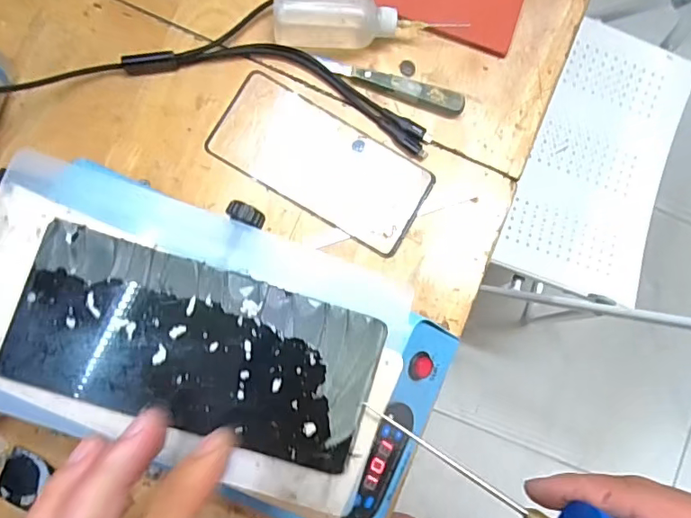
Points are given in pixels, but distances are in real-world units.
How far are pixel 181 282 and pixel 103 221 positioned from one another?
0.043 metres

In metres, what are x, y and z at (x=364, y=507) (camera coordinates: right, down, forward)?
(0.011, 0.144, 0.297)

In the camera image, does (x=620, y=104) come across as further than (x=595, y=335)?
No

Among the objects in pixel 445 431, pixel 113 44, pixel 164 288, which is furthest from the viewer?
pixel 445 431

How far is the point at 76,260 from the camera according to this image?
219mm

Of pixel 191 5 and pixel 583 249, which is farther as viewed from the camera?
pixel 583 249

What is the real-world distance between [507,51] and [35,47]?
335mm

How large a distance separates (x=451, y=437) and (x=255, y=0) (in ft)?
3.050

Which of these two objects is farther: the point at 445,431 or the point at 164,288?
the point at 445,431

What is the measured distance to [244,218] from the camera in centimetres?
23.7

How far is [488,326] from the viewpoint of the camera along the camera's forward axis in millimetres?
1073

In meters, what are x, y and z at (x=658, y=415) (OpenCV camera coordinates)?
(0.664, 0.333, 1.093)

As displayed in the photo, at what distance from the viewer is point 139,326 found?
0.717 feet

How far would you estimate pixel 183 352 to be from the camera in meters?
0.220

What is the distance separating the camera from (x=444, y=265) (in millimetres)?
373

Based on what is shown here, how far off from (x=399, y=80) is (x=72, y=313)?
10.41 inches

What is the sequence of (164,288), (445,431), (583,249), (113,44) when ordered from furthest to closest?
(445,431), (583,249), (113,44), (164,288)

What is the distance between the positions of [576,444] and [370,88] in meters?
1.002

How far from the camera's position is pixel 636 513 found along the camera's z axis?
20.6 centimetres

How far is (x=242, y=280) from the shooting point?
224 mm

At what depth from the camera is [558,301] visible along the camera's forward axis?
64.1 centimetres

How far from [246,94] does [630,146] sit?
0.574 m

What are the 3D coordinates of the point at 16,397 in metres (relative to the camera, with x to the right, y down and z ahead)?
(-0.136, 0.057, 0.213)
